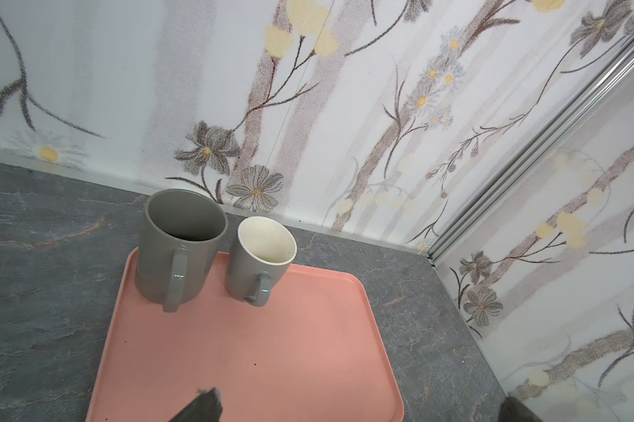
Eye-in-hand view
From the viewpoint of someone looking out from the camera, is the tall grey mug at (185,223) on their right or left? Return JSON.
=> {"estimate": "left"}
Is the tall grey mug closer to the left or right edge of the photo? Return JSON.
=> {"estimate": "left"}
